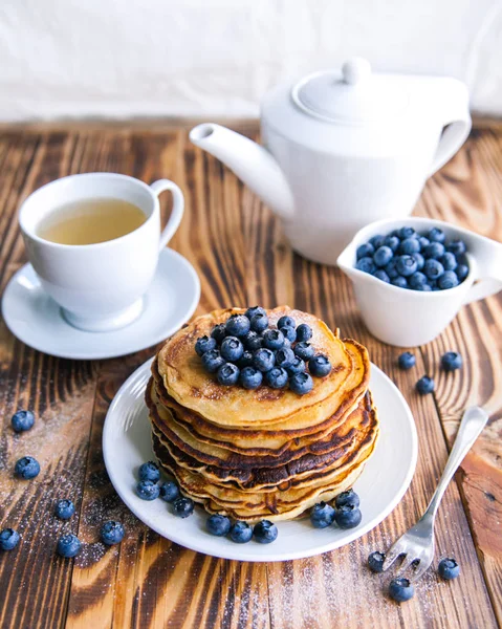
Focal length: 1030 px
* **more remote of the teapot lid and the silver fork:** The teapot lid.
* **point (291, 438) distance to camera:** 56.7 centimetres.
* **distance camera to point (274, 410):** 56.7 centimetres.
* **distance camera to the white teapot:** 72.3 centimetres.
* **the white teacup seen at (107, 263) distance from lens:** 67.7 centimetres.
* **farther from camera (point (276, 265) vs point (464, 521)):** Point (276, 265).
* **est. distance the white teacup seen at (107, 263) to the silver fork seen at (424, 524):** 26.3 centimetres.
